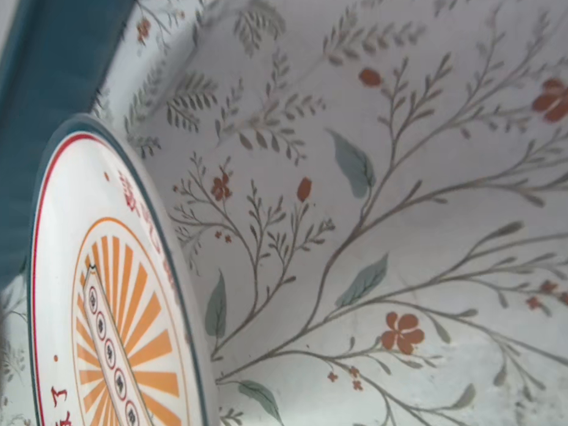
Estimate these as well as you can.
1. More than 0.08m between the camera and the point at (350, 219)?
yes
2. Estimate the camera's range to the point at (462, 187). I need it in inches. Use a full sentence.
The point at (462, 187) appears at a camera distance of 6.3in.
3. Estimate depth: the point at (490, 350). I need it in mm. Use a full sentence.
The point at (490, 350) appears at a camera distance of 153mm.
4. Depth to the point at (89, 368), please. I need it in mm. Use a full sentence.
The range from the camera to the point at (89, 368) is 166mm.
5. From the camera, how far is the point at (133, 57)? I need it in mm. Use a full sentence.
Along the camera's viewing axis, the point at (133, 57) is 251mm out.
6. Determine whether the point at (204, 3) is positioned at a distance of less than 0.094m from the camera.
no
